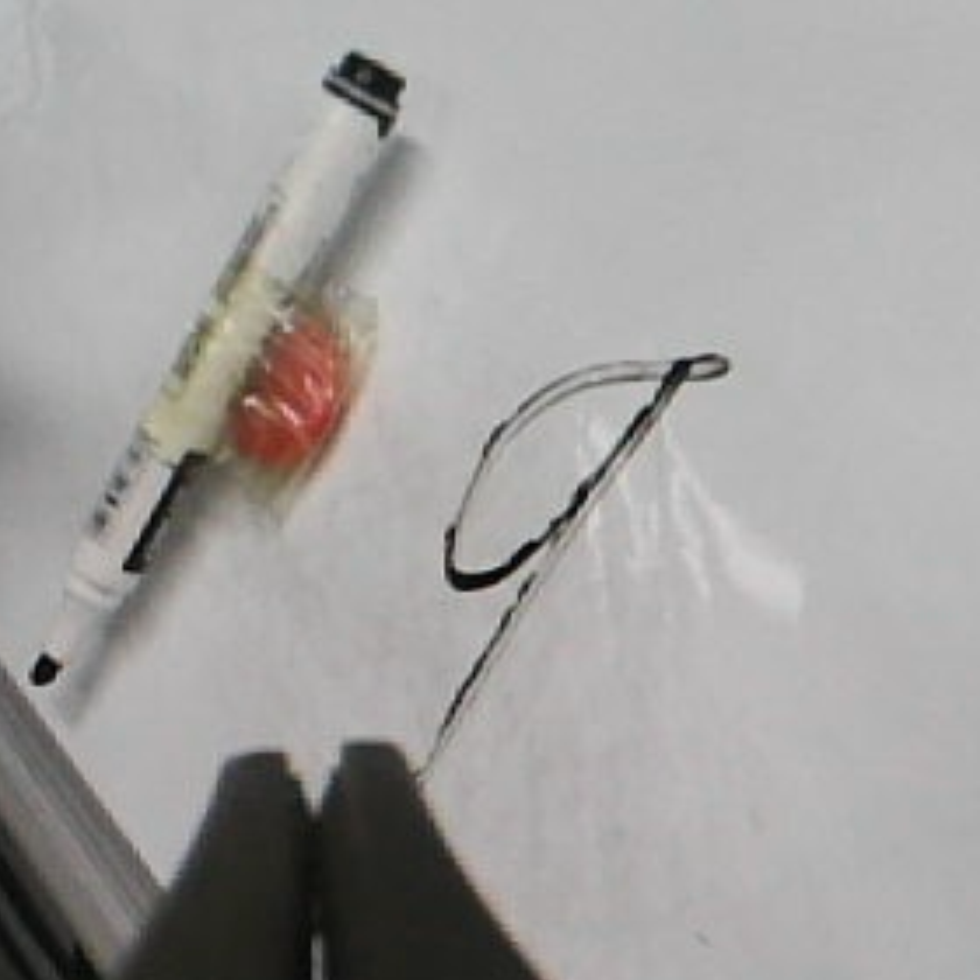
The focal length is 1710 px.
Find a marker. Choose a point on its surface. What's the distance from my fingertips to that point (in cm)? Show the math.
Where the fingertips would meet: at (317, 873), depth ~ 11.7 cm
Marker: at (299, 218), depth ~ 31.9 cm
Forward = object depth - fingertip depth = 31.9 - 11.7 = 20.2 cm
Right of the fingertips ~ -0.2 cm
Down from the fingertips ~ -6.7 cm
Distance = sqrt(forward**2 + right**2 + down**2) = sqrt(20.2**2 + (-0.2)**2 + (-6.7)**2) = 21.3 cm
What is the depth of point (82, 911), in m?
0.33
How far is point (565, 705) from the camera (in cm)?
27.6
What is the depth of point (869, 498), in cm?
25.1
